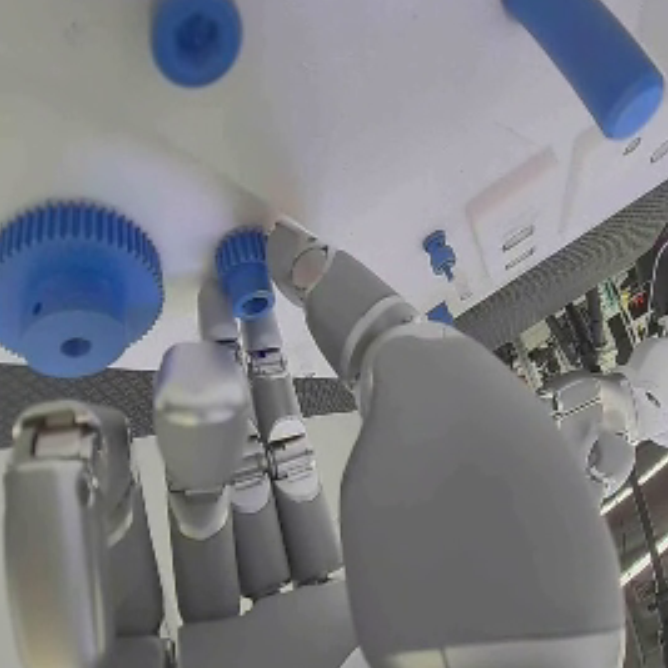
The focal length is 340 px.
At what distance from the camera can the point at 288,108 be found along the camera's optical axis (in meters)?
0.086

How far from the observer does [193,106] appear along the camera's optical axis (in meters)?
0.072

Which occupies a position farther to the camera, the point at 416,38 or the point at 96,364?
the point at 96,364

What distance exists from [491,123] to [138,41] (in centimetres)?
12.0

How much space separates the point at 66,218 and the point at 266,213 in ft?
0.219

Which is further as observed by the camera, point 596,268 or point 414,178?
point 596,268

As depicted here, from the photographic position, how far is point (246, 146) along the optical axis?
0.090 meters

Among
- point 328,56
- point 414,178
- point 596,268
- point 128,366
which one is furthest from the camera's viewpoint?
point 596,268

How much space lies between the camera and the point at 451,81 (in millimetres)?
94

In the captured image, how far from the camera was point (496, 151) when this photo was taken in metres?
0.133

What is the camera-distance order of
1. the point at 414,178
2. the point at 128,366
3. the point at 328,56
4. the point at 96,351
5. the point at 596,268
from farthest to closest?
1. the point at 596,268
2. the point at 128,366
3. the point at 414,178
4. the point at 96,351
5. the point at 328,56

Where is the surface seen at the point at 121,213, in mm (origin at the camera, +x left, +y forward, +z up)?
(65, 91, 31)

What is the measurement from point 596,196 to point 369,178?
197 mm

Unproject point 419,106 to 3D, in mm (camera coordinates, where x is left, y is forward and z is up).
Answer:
(-26, 98, 59)

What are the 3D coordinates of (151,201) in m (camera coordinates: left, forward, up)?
(0.055, 0.093, 0.033)

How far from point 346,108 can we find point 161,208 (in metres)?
0.061

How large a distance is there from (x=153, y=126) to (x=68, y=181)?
0.027 meters

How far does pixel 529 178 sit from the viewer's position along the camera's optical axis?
0.150 m

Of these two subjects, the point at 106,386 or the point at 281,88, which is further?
the point at 106,386

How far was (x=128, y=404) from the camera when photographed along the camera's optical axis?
0.197 m

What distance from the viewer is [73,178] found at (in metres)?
0.074

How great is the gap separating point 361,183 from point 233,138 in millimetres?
53

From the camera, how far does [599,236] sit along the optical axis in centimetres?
29.6
